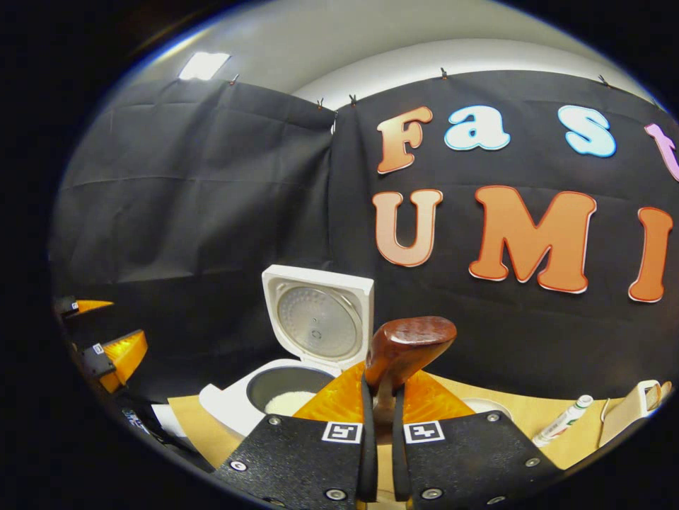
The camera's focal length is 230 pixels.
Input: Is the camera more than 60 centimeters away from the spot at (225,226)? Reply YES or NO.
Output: YES
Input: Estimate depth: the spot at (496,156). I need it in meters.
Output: It's 0.509 meters away.
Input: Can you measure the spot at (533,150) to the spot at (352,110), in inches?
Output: About 36.2 inches, straight-line.
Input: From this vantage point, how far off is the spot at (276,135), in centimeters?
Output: 103.5 centimeters from the camera.
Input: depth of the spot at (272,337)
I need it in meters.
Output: That's 1.138 meters.
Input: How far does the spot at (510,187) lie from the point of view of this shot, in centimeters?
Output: Roughly 48.8 centimeters from the viewpoint.
